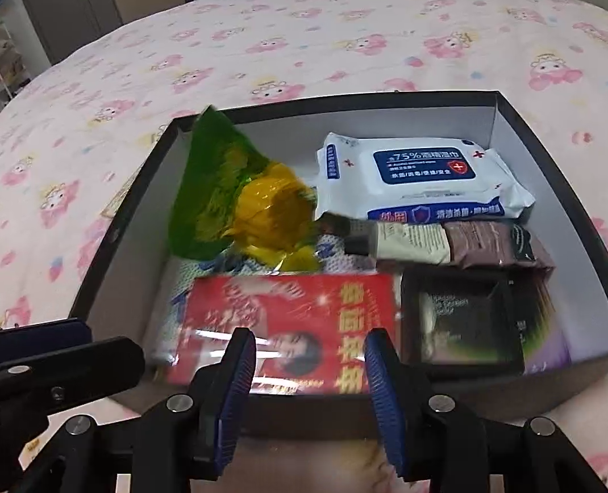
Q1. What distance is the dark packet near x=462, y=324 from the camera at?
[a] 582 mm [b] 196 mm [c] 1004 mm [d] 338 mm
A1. b

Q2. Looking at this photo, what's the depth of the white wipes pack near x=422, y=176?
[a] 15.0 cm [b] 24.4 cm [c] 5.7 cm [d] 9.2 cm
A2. b

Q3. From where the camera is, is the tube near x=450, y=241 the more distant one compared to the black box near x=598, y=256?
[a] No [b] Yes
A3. b

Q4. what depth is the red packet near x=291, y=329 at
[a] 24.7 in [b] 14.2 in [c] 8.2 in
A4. c

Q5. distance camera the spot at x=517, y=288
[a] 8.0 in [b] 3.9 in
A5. a

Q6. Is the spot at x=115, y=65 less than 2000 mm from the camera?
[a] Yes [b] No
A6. a

